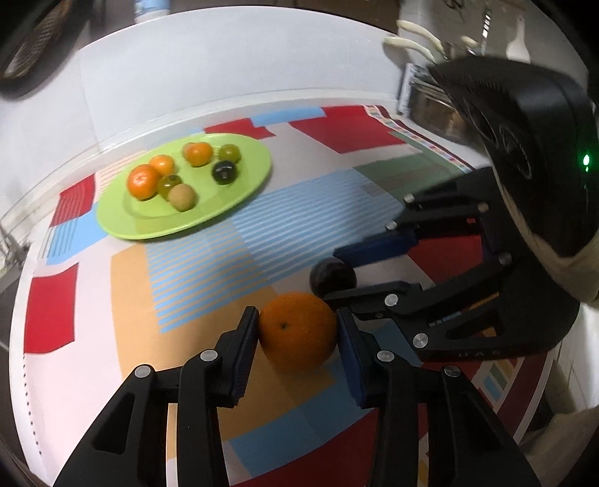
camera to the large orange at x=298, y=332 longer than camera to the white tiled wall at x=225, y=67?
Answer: no
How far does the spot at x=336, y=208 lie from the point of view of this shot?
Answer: 0.217 meters
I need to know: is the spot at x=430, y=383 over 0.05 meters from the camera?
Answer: yes
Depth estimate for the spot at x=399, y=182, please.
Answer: 0.259 meters
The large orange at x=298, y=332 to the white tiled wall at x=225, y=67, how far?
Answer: 0.411 meters
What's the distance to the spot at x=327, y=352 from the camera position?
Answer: 0.103 meters
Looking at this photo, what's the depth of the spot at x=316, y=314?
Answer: 0.104 meters
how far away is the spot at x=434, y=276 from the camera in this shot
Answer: 0.167 meters
